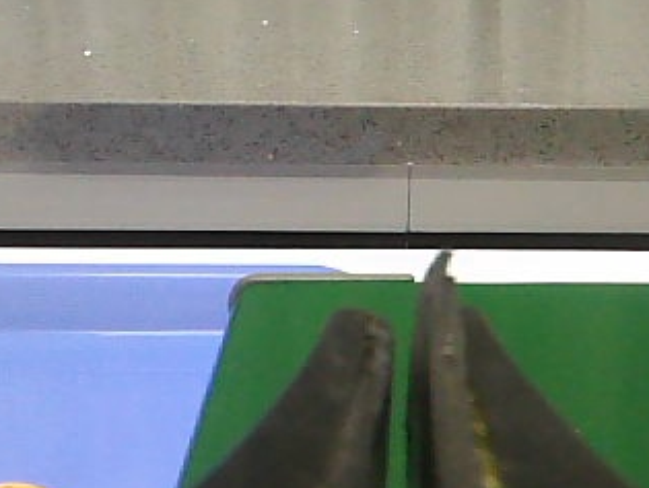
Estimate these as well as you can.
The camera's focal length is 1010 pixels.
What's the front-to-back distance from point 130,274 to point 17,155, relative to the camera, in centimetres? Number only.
8.9
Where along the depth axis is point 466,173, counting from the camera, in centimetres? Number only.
62.4
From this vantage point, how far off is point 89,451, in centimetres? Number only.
46.0
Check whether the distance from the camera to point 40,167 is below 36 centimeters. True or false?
false
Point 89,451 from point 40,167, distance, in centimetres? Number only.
23.9
